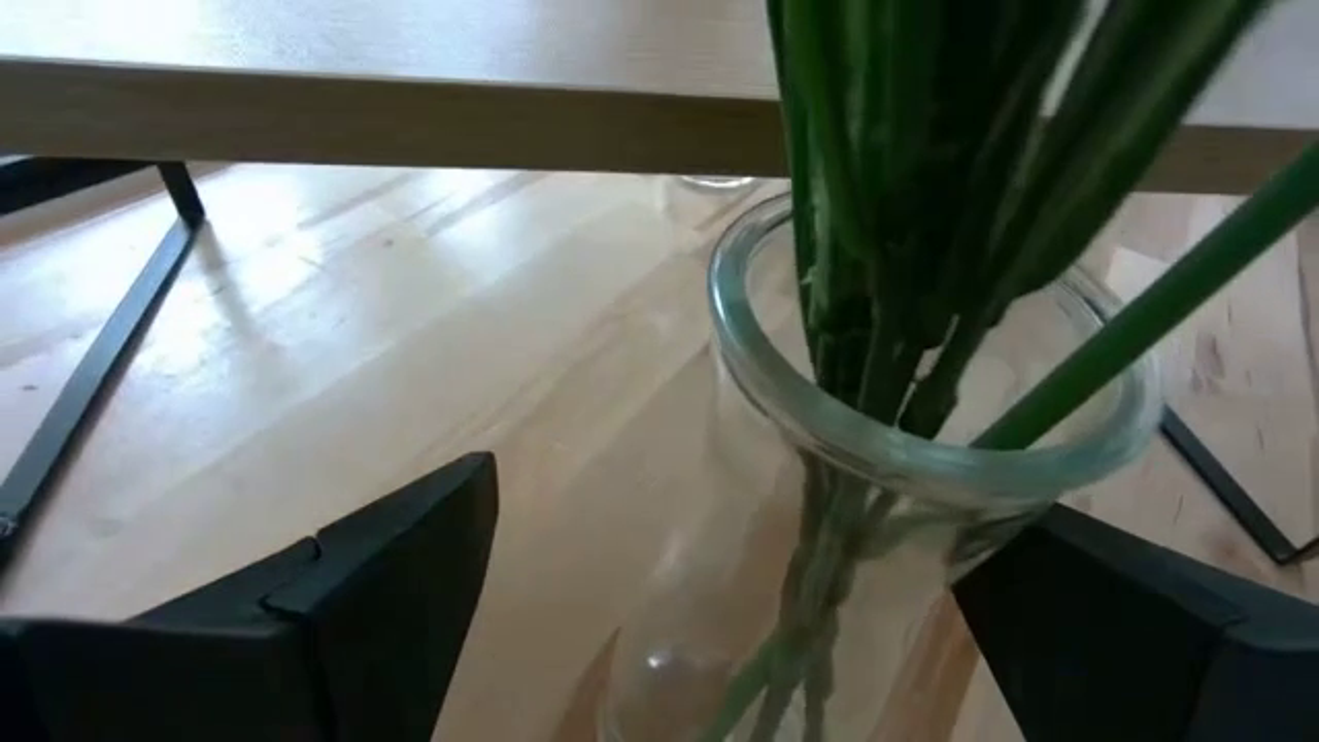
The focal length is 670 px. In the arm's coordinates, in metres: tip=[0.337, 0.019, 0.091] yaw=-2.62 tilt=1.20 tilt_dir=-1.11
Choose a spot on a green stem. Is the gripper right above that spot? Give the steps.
Green stem: pixel (1142, 328)
Going straight down, the gripper lands at: (654, 721)
Gap right in the image ~ 0.028 m
Gap up in the image ~ -0.020 m, ignoring height (the point only appears above the landing spot because of the viewpoint)
Image right, in the arm's axes = (cos(yaw), sin(yaw)) = (cos(-2.62), sin(-2.62)) = (-0.867, -0.498)
Image up, in the arm's axes = (-sin(yaw), cos(yaw)) = (0.498, -0.867)
Move = gap right * image right + gap up * image up = 0.028 * (-0.867, -0.498) + (-0.020) * (0.498, -0.867) = (-0.034, 0.003) m
New position = tip + move = (0.337, 0.019) + (-0.034, 0.003) = (0.303, 0.022) m
Distance to move = sqrt((-0.034)**2 + 0.003**2) = 0.034 m
Lined up (within 0.02 m)? 0.034 >= 0.02, so no
